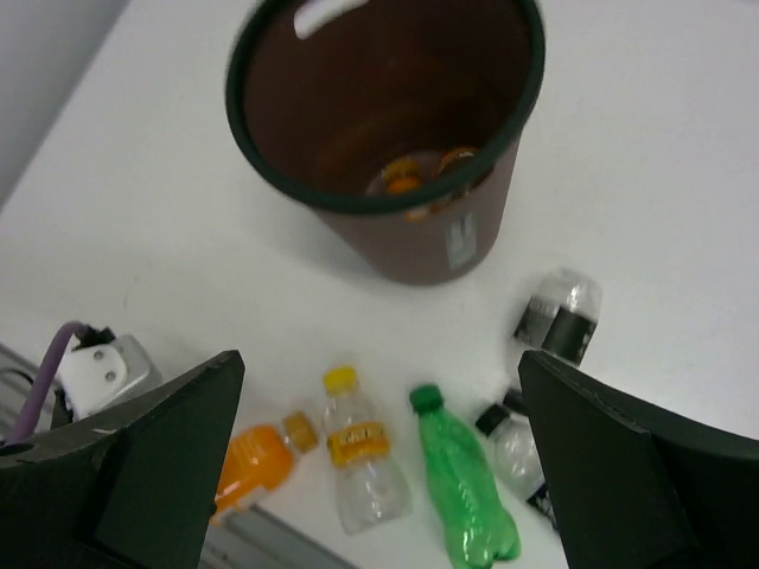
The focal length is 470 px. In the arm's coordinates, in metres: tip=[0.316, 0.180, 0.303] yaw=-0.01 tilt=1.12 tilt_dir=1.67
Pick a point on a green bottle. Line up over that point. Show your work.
Green bottle: pixel (480, 530)
Going straight down, the gripper lands at: (456, 396)
Offset right in the image ≈ 0.019 m
Offset up in the image ≈ -0.105 m
Image right, in the arm's axes = (cos(yaw), sin(yaw)) = (cos(-0.01), sin(-0.01)) = (1.000, -0.010)
Image up, in the arm's axes = (-sin(yaw), cos(yaw)) = (0.010, 1.000)
Move = offset right · image right + offset up · image up = 0.019 · (1.000, -0.010) + (-0.105) · (0.010, 1.000) = (0.018, -0.105) m
Target = tip + move = (0.316, 0.180) + (0.018, -0.105) = (0.334, 0.075) m
Length of the move = √(0.018² + (-0.105)²) = 0.107 m
Lined up before the move (within 0.02 m)? 0.107 ≥ 0.02, so no
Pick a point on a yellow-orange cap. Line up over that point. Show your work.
Yellow-orange cap: pixel (340, 379)
Going straight down, the gripper lands at: (456, 396)
Offset right in the image ≈ -0.107 m
Offset up in the image ≈ 0.017 m
Image right, in the arm's axes = (cos(yaw), sin(yaw)) = (cos(-0.01), sin(-0.01)) = (1.000, -0.010)
Image up, in the arm's axes = (-sin(yaw), cos(yaw)) = (0.010, 1.000)
Move = offset right · image right + offset up · image up = -0.107 · (1.000, -0.010) + 0.017 · (0.010, 1.000) = (-0.107, 0.018) m
Target = tip + move = (0.316, 0.180) + (-0.107, 0.018) = (0.209, 0.198) m
Length of the move = √((-0.107)² + 0.018²) = 0.109 m
Lined up before the move (within 0.02 m)? 0.109 ≥ 0.02, so no
